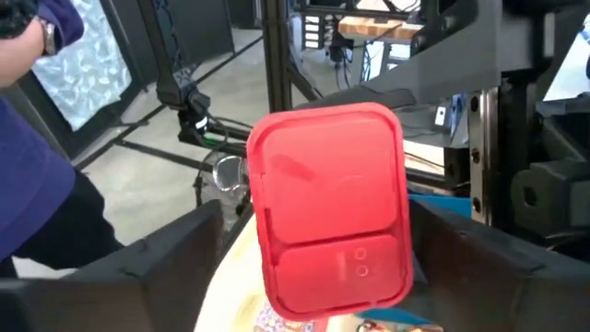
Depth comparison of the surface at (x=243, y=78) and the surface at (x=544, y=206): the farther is the surface at (x=243, y=78).
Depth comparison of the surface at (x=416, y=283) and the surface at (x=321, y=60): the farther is the surface at (x=321, y=60).
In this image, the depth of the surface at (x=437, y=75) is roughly 3.8 in.
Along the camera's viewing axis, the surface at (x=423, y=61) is 3.9 in out.
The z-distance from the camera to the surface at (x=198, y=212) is 3.7 in.
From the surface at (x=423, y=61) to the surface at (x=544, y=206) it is 2.4 in.
